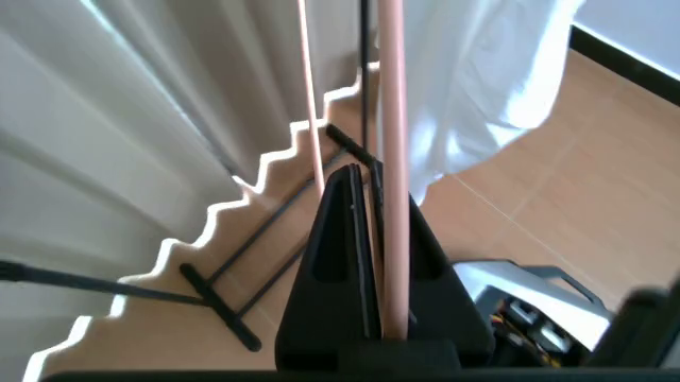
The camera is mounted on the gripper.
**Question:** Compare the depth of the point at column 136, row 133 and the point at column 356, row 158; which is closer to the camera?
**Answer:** the point at column 136, row 133

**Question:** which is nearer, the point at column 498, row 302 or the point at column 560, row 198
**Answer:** the point at column 498, row 302

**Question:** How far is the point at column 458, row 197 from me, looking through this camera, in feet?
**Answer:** 4.2 ft

